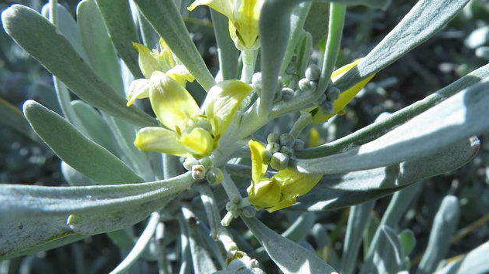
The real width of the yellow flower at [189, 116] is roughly 0.014 metres.
